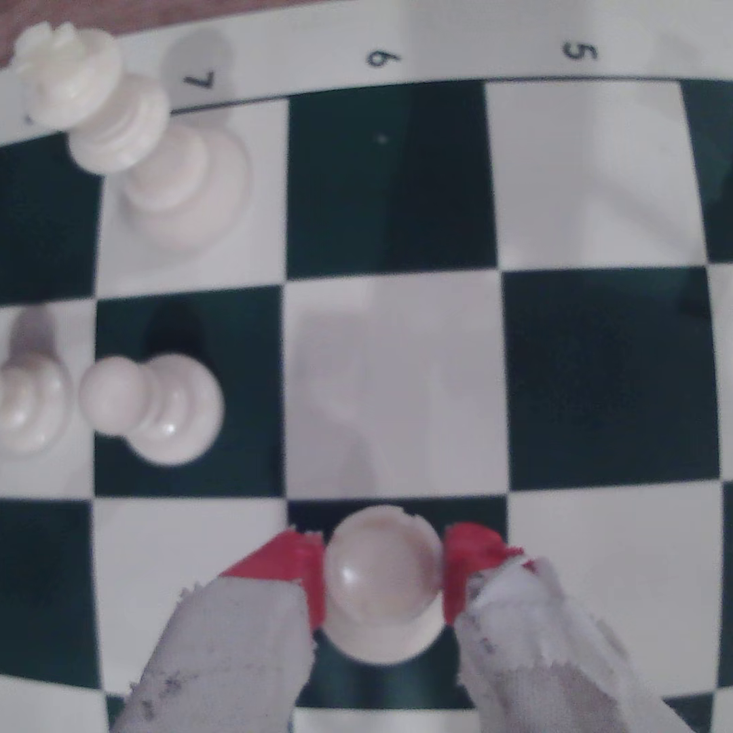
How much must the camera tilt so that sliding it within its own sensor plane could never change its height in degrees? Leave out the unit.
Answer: 12
